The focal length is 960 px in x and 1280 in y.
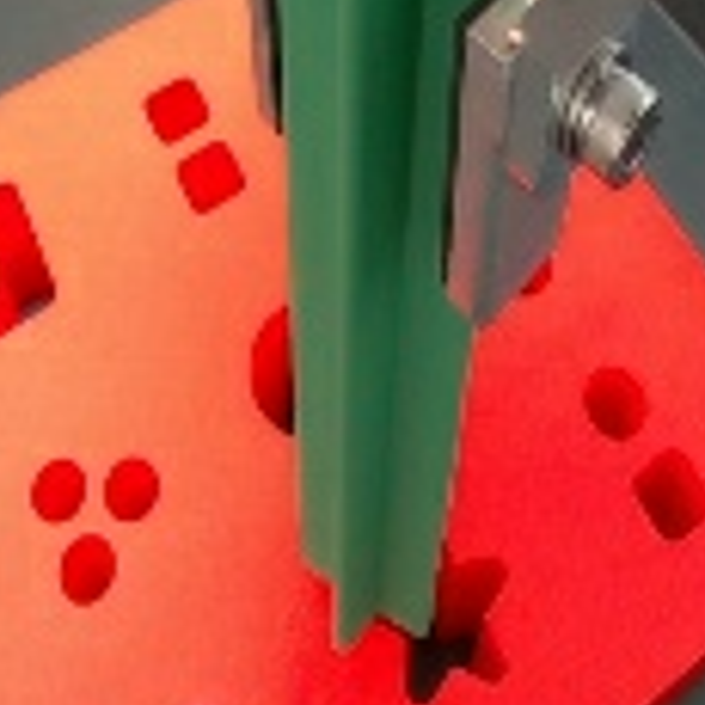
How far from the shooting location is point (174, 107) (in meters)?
0.326

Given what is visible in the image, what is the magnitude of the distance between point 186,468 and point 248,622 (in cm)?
3.8

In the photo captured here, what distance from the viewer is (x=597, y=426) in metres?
0.292

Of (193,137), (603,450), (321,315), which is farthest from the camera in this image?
(193,137)

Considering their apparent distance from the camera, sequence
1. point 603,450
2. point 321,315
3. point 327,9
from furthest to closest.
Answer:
point 603,450
point 321,315
point 327,9

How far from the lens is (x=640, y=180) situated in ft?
0.997

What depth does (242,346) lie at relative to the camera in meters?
0.281

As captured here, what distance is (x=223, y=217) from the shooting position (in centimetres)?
29.9

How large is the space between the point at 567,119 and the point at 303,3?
0.139ft

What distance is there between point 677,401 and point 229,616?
13.4 centimetres

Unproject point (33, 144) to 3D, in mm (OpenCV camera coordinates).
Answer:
(-104, -51, 311)

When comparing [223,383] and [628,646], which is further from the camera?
[223,383]

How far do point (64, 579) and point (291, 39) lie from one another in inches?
6.22

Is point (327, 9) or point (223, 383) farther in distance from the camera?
point (223, 383)

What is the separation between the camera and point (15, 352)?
281 millimetres

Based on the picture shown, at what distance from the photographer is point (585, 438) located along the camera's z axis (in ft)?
0.885

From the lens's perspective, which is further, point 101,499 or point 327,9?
point 101,499

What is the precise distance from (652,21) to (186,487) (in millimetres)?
253

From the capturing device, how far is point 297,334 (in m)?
0.176

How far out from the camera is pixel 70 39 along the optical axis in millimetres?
395

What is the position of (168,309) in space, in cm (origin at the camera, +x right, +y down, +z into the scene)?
(-5.5, -1.0, 28.6)

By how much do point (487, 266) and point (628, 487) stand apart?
149mm

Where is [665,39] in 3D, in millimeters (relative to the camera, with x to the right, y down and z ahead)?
(129, -97, 393)
